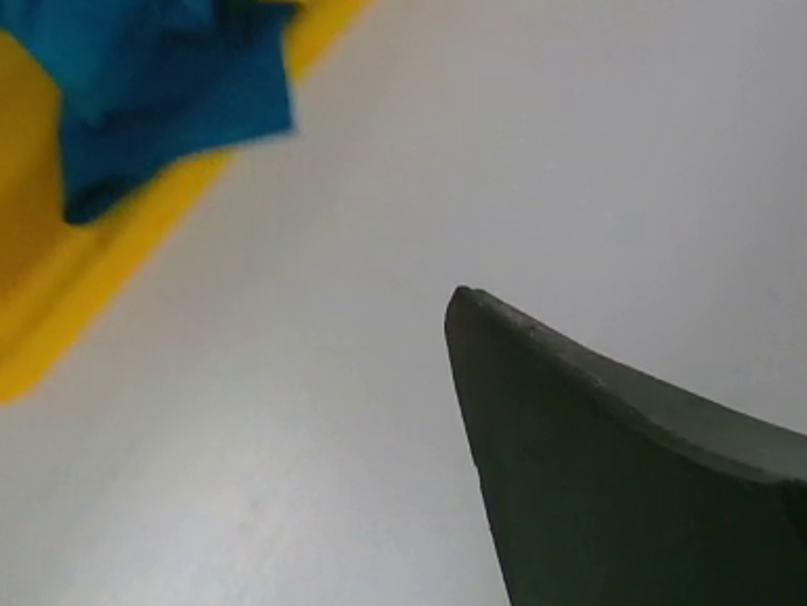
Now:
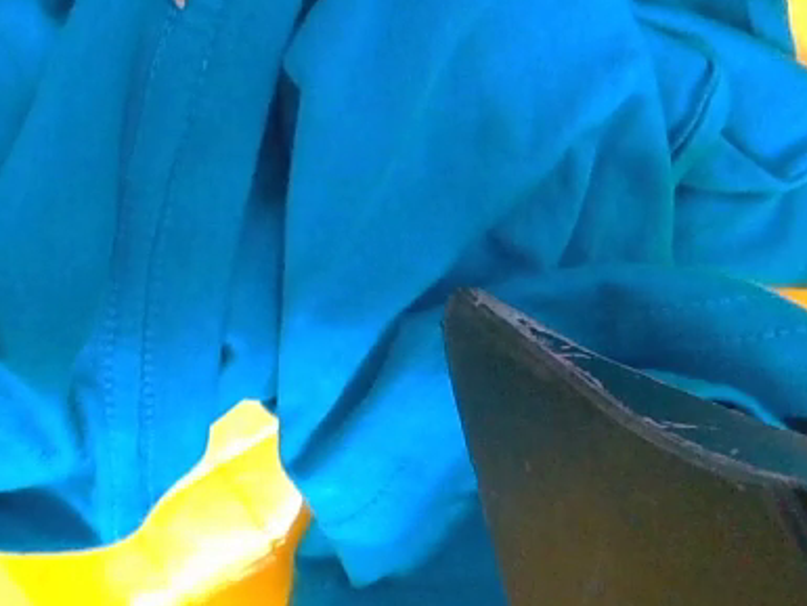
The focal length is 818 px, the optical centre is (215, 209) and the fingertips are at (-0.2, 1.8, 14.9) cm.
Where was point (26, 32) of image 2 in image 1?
out of view
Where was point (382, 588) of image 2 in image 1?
[109, 123]
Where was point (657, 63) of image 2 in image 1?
out of view
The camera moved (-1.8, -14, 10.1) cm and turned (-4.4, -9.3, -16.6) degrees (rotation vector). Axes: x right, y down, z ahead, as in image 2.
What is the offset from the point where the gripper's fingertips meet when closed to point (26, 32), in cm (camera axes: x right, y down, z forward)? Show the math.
In image 1: out of view, so can't triangulate
Depth by eye: about 13.7 cm
Right of the camera = (x - centre x) * depth / focal length = (26 - 215) * 13.7 / 818 = -3.2 cm
Down from the camera = (y - centre y) * depth / focal length = (32 - 209) * 13.7 / 818 = -3.0 cm
Offset = (right, down, depth) - fingertips = (-3.2, -3.0, 13.7) - (-0.2, 1.8, 14.9) = (-3.0, -4.8, -1.2) cm
If I closed now, would that point be between the fingertips? no
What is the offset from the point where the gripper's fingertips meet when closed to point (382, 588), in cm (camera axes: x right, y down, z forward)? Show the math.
In image 1: (109, 123)
Lens distortion: small
Without the rotation = (109, 123) rotated by (4.4, 9.3, 16.6) degrees = (278, 52)
Parallax in y = 52 - 588 = -536 px
Pixels from centre = 52 - 209 = -157 px
Depth = (focal length * move down - pixels from centre * move ahead) / parallax = (818 * (-14) - (-157) * 10.1) / (-536) = (-11452 - (-1585.7)) / (-536) = -9866.3 / (-536) = 18.4 cm
Right of the camera = (x - centre x) * depth / focal length = (382 - 215) * 18.4 / 818 = 3.8 cm
Down from the camera = (y - centre y) * depth / focal length = (588 - 209) * 18.4 / 818 = 8.5 cm
Offset = (right, down, depth) - fingertips = (3.8, 8.5, 18.4) - (-0.2, 1.8, 14.9) = (4.0, 6.7, 3.5) cm
If I closed now, would that point be between the fingertips? no
